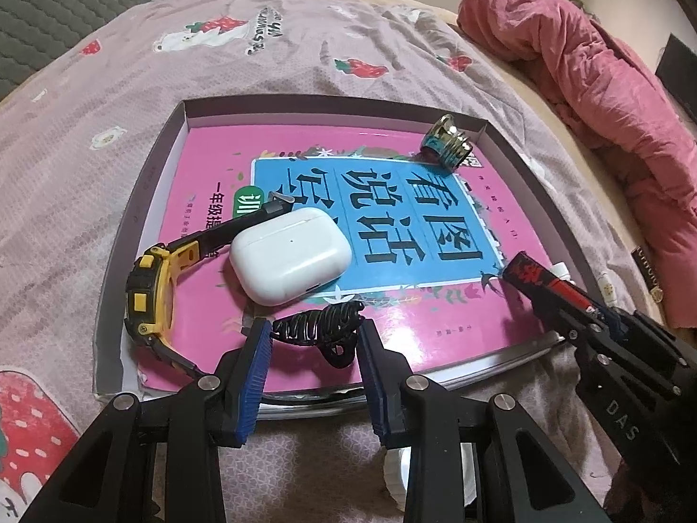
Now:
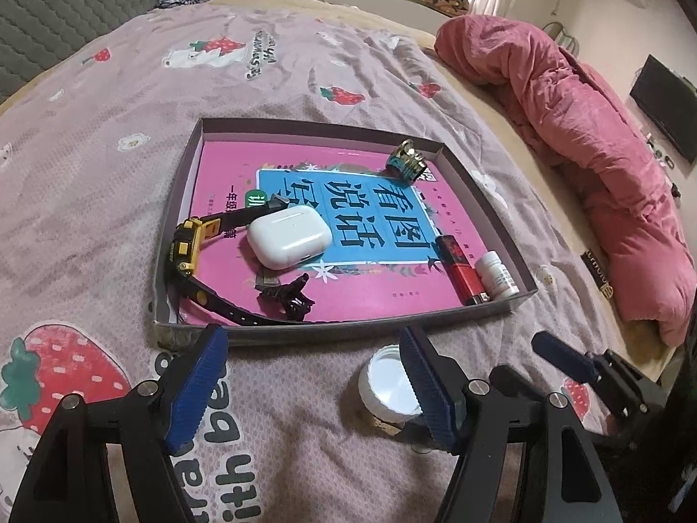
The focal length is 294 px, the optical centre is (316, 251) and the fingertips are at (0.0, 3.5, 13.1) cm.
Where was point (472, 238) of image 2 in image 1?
[530, 241]
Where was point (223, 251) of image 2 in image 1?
[203, 281]
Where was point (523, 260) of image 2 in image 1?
[589, 268]
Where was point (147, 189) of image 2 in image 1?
[112, 196]
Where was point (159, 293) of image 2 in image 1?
[102, 351]
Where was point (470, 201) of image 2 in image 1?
[524, 193]
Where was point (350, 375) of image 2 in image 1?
[373, 454]
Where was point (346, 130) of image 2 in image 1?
[368, 104]
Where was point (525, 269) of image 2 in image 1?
[593, 280]
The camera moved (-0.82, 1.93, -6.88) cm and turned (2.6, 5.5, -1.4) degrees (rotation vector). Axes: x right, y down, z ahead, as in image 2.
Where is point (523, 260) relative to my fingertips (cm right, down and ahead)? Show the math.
In image 1: (589, 268)
Lens distortion: too large to triangulate
Depth by eye: about 23.4 cm
Right of the camera: about 20.1 cm
Down from the camera: about 0.8 cm
From the fingertips = (right, down, depth) - fingertips = (20.1, 0.8, 23.4) - (0.0, 3.5, 13.1) = (20.1, -2.7, 10.3) cm
If I closed now, would that point be between the fingertips? no
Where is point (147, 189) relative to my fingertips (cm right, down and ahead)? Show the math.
In image 1: (112, 196)
Lens distortion: too large to triangulate
Depth by eye: about 22.7 cm
Right of the camera: about -15.1 cm
Down from the camera: about -5.6 cm
From the fingertips = (right, down, depth) - fingertips = (-15.1, -5.6, 22.7) - (0.0, 3.5, 13.1) = (-15.1, -9.1, 9.6) cm
If I closed now, would that point be between the fingertips? no
